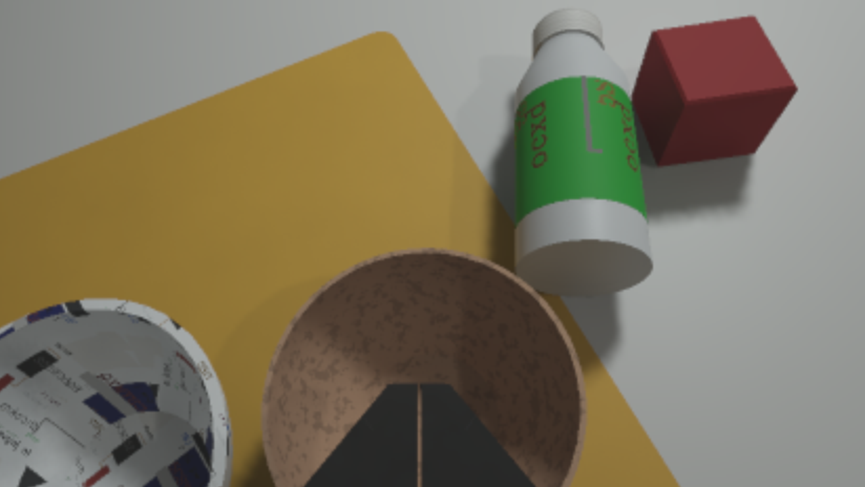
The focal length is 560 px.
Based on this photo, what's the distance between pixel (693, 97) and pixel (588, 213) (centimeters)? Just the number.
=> 6.7
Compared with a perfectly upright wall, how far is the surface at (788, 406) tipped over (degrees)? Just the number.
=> 90
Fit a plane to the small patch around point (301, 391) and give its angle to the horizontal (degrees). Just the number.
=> 68
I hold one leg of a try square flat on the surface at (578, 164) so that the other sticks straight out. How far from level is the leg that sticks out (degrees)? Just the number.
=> 83
